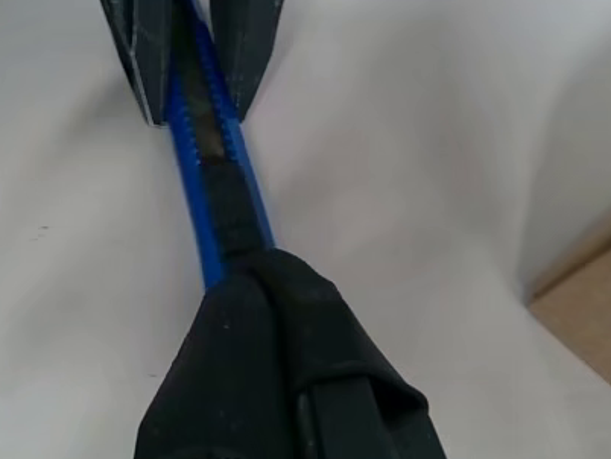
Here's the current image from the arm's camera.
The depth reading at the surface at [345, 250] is 12.1 centimetres.
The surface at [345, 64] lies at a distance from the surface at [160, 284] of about 6.9 centimetres.
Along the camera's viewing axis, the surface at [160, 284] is 11.3 centimetres out.
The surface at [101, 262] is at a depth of 11.4 centimetres.
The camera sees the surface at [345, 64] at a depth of 14.3 centimetres.
